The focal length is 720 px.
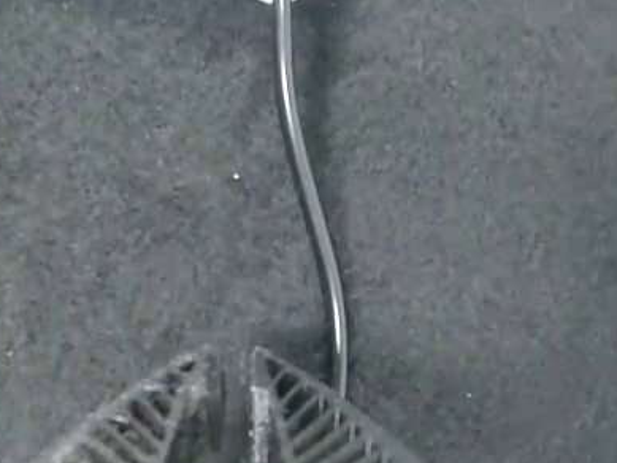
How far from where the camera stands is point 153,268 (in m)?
0.139

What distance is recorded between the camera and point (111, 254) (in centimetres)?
13.8

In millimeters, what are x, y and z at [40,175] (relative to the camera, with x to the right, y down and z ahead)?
(-52, -11, 139)

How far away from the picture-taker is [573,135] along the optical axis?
0.152 m

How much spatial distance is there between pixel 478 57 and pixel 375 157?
0.099 feet

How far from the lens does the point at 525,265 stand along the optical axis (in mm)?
147

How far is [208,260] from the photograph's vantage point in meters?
0.140

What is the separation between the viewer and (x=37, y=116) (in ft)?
0.459

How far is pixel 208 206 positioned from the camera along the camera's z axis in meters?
0.142

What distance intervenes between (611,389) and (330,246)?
0.063 m

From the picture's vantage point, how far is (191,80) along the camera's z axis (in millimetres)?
145

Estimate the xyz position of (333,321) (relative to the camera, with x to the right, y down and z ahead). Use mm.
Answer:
(5, 18, 140)

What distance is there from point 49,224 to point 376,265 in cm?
6.4

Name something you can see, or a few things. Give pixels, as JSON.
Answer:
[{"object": "cord", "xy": [311, 214]}]

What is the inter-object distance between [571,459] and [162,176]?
9.8 centimetres
